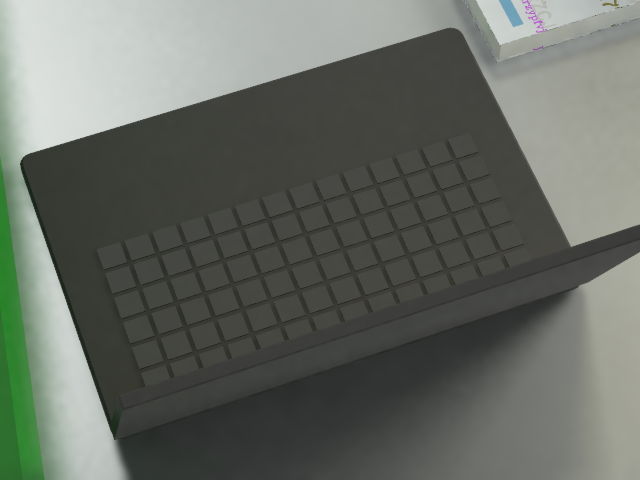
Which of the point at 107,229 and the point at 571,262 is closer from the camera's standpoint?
the point at 571,262

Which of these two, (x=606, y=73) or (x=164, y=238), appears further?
(x=606, y=73)

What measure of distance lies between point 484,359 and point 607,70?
24.5 cm

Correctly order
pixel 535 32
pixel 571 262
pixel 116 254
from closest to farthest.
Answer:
pixel 571 262, pixel 116 254, pixel 535 32

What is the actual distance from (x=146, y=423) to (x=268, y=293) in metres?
0.14

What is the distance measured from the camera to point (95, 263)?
3.850 feet

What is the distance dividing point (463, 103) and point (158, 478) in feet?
1.10

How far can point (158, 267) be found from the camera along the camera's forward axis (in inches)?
46.12

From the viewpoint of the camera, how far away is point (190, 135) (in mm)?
1224

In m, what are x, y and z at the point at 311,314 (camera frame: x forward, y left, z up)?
(1.156, 0.005, -0.048)

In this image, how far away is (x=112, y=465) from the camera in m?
1.12

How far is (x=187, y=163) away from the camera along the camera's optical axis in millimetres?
1213

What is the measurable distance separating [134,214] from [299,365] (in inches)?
8.43

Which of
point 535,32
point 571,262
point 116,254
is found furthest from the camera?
point 535,32

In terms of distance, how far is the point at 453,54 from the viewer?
126.0 cm

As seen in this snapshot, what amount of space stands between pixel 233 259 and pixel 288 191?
0.06 metres

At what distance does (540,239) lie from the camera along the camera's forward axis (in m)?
1.19

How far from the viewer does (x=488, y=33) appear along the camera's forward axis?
4.182ft

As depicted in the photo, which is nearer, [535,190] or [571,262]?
[571,262]

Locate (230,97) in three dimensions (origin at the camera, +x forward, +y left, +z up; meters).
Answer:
(1.240, 0.061, 0.097)

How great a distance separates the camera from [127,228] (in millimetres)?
1187

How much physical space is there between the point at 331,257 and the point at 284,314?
0.05 metres

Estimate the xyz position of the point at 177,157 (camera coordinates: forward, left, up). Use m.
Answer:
(1.215, 0.095, 0.055)
